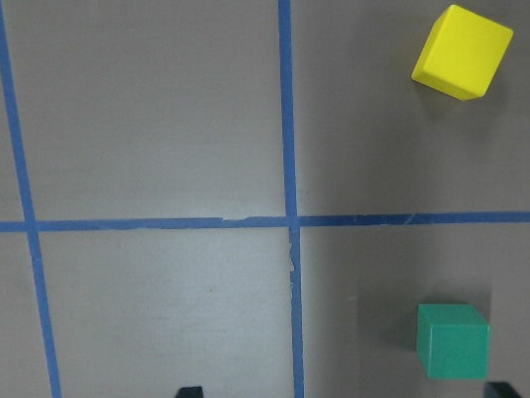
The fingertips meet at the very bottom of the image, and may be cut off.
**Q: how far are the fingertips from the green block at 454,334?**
~0.247 m

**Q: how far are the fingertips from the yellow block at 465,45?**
~0.273 m

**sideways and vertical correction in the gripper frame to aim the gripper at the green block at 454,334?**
right by 0.110 m / down by 0.053 m

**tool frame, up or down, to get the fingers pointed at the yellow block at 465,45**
up

